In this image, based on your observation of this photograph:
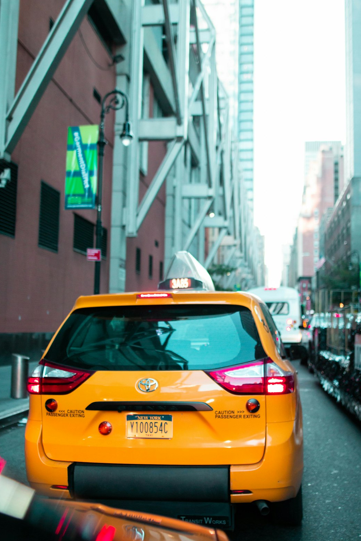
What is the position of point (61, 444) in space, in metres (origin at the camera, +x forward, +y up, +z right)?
(3.50, -1.08, -0.73)

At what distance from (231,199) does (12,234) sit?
4704cm

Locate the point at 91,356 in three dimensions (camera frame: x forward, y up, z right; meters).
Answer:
(3.63, -0.55, -0.57)

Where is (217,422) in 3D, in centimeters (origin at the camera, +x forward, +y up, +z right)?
(336, -90, 22)

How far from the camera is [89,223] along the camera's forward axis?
22.7 metres

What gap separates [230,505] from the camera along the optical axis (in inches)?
130

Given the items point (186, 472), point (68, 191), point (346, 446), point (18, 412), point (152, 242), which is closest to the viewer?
point (186, 472)

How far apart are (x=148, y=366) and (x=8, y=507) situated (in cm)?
178

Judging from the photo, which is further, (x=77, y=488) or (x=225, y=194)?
(x=225, y=194)

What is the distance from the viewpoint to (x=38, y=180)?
695 inches

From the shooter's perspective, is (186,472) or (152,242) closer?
(186,472)

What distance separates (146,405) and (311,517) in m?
1.95

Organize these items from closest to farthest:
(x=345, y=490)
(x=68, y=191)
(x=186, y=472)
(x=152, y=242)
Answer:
1. (x=186, y=472)
2. (x=345, y=490)
3. (x=68, y=191)
4. (x=152, y=242)

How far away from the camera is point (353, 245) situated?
7903 centimetres

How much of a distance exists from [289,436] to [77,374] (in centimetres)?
136

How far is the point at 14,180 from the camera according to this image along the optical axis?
1602 cm

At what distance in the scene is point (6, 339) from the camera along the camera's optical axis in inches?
612

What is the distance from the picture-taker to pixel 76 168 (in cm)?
1697

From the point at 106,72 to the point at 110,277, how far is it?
9.03 meters

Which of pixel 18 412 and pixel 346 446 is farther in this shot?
pixel 18 412

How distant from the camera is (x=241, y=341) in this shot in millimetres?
3536

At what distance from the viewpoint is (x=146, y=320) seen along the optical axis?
373cm

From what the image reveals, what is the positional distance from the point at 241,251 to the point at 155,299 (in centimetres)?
7666
